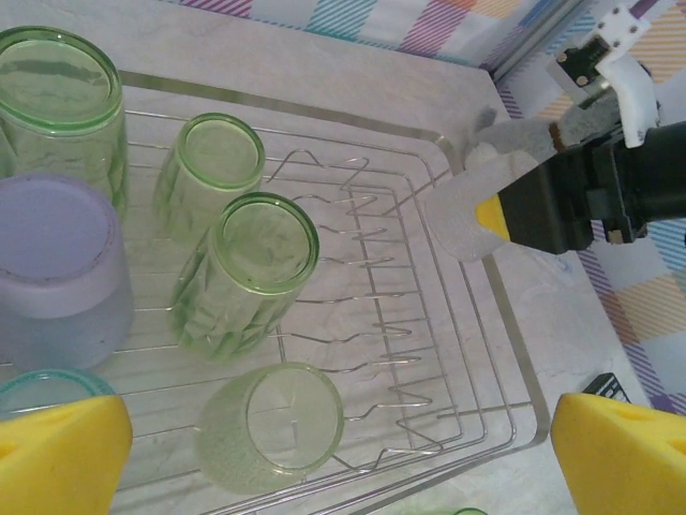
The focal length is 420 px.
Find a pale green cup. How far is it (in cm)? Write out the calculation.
Pixel: (273, 424)
Endpoints: (243, 374), (293, 482)
Span in the image = √((293 − 243)² + (482 − 374)²) = 119 px
Real span ≈ 6.0 cm
Depth = focal length × real span ÷ span in the image = 420 × 6.0 ÷ 119 = 21.2 cm
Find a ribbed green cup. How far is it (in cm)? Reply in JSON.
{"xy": [252, 268], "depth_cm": 22.1}
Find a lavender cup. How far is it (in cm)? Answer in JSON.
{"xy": [59, 268], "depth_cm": 18.4}
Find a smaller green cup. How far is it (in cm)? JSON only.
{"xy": [209, 161], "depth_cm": 28.8}
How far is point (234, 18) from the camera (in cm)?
52.8
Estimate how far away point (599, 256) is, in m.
0.72
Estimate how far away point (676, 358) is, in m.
0.65
